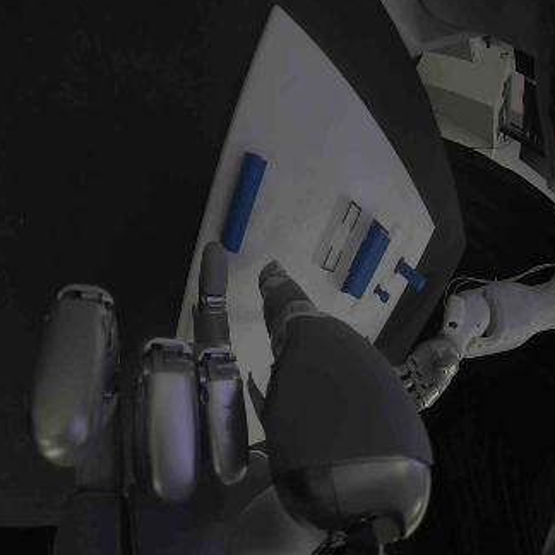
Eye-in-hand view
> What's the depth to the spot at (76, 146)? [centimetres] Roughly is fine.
8
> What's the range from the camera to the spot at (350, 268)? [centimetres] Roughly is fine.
23
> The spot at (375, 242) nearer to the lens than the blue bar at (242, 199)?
nope
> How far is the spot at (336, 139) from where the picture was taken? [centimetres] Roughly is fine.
17
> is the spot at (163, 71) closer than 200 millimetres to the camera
yep
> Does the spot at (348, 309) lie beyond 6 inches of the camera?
yep
